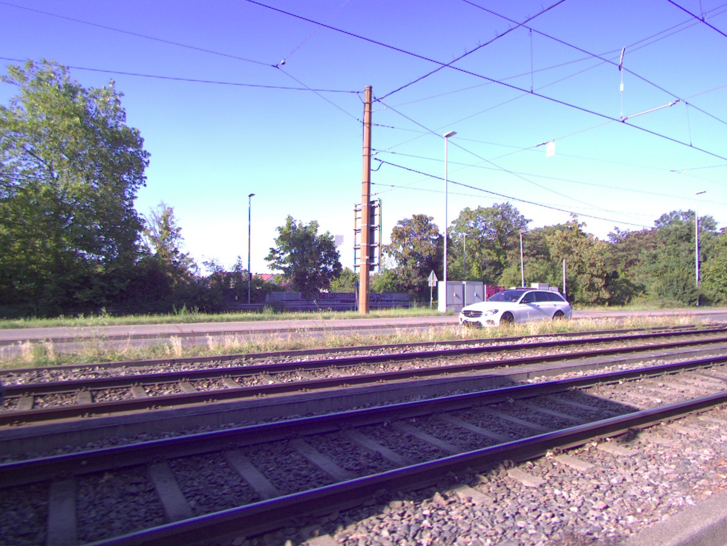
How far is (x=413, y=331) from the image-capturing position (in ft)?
40.0

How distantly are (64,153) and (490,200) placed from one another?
52664 millimetres

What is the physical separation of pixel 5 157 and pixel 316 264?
22086 millimetres

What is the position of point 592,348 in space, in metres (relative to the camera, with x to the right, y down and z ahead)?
(5.06, 1.60, 10.50)

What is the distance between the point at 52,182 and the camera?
24.2m

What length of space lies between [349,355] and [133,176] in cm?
2410

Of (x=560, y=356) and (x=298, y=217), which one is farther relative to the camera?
(x=298, y=217)

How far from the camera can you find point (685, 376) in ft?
26.4

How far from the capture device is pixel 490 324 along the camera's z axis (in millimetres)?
13166

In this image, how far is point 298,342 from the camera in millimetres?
9761

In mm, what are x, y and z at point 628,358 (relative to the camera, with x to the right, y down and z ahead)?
(5233, 1625, 9422)

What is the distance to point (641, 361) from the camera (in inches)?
365

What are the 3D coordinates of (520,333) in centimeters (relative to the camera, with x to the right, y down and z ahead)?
(431, 159, 1292)

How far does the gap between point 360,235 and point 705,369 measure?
15.9 meters

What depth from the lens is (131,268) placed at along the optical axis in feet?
93.8

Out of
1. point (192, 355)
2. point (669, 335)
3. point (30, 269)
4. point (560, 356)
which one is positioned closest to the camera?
point (192, 355)

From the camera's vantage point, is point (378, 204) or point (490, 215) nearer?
point (378, 204)

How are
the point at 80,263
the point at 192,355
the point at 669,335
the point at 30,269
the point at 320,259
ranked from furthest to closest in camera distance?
1. the point at 320,259
2. the point at 80,263
3. the point at 30,269
4. the point at 669,335
5. the point at 192,355

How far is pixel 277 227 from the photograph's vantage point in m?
39.8

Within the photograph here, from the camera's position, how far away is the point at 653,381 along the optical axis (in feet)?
24.9

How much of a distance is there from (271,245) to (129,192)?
1375cm

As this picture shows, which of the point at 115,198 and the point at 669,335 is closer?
the point at 669,335

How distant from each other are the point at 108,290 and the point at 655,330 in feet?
89.1
